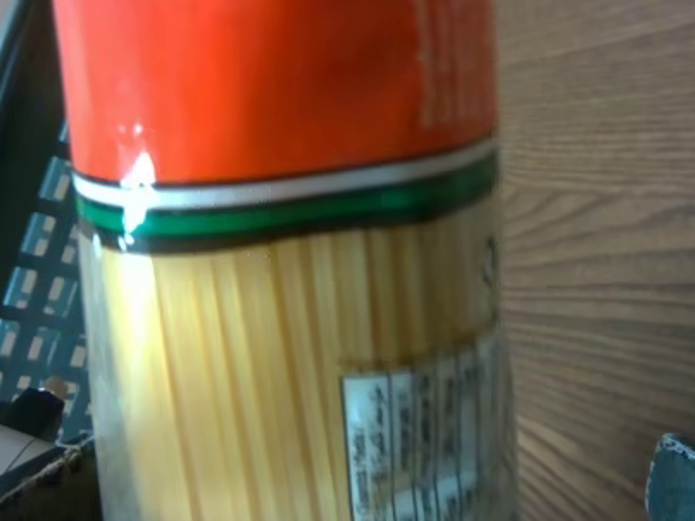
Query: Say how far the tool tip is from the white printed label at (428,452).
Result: 1.2 in
